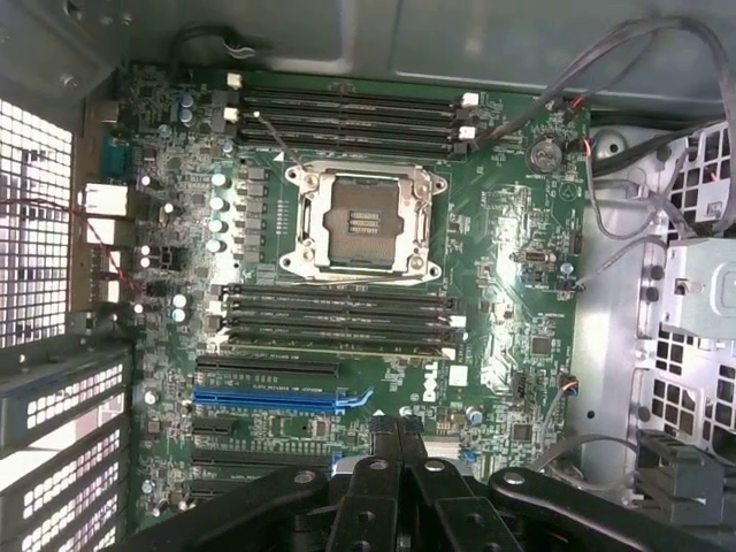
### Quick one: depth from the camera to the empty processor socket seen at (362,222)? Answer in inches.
~11.4 in

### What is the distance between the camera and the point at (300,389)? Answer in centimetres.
~29.4 cm

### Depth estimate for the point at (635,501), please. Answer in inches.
~11.3 in

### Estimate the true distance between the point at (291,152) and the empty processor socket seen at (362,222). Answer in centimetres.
~6.4 cm

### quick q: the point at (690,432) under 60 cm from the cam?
Yes

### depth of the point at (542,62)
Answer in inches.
~10.1 in

